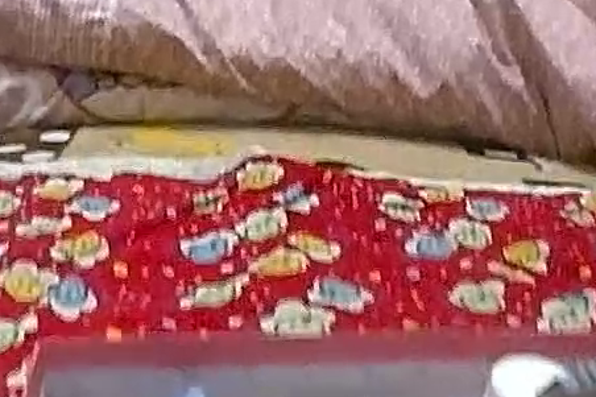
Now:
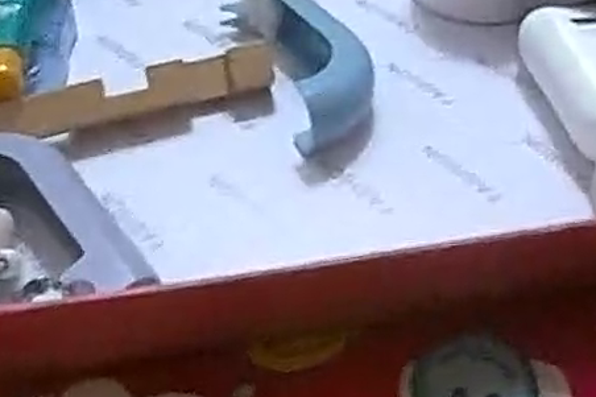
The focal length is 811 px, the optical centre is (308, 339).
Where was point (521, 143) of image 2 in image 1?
out of view
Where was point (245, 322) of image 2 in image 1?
out of view
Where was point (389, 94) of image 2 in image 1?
out of view
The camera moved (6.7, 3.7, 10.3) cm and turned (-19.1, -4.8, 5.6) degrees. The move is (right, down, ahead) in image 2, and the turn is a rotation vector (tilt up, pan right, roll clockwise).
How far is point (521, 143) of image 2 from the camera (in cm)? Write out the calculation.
Match in image 1: out of view, so can't triangulate
Depth by eye: about 20.0 cm
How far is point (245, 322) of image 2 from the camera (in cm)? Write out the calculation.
Match in image 1: out of view, so can't triangulate
Depth by eye: about 15.5 cm
